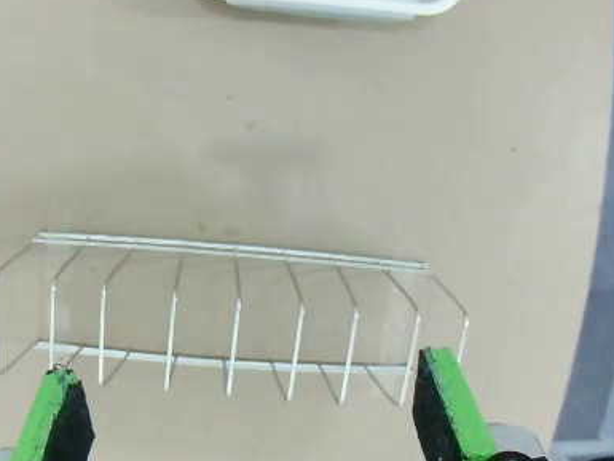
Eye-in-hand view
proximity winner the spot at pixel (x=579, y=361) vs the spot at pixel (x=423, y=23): spot at pixel (x=423, y=23)
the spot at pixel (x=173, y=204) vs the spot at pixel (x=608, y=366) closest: spot at pixel (x=173, y=204)
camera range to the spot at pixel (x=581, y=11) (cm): 42.9
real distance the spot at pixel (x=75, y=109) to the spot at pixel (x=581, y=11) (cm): 41.6
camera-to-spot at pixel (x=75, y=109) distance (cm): 40.3
